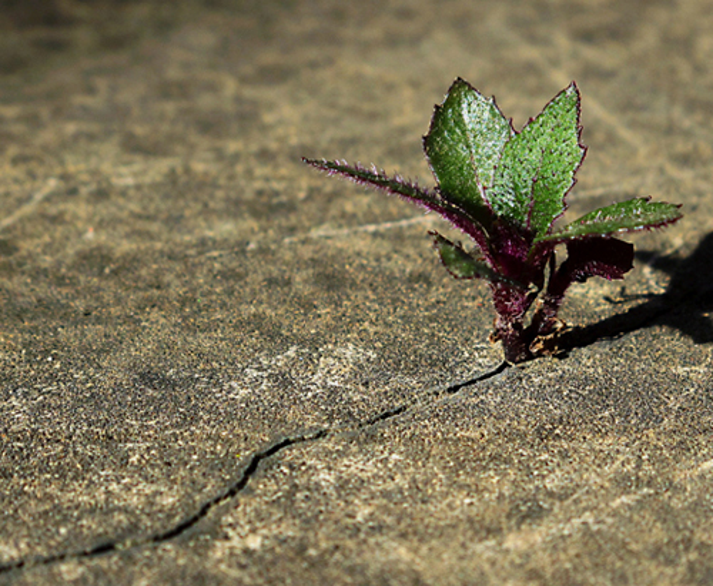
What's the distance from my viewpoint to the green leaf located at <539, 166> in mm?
151 mm

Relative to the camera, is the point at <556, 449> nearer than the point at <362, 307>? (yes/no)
Yes

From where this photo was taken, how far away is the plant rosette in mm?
153 mm

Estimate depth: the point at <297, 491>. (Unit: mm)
144 mm

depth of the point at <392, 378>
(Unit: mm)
163 mm

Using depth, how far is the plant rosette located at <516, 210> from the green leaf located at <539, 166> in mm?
7 mm

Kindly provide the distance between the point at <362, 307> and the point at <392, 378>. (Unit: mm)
20 mm

